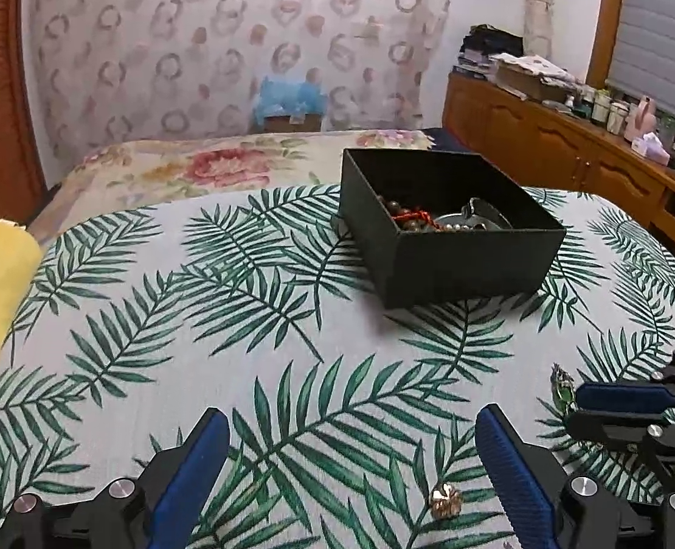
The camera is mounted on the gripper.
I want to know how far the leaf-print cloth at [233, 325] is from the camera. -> 21.2 cm
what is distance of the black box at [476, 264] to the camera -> 21.9 cm
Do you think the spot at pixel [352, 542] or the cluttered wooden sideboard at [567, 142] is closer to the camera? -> the spot at pixel [352, 542]
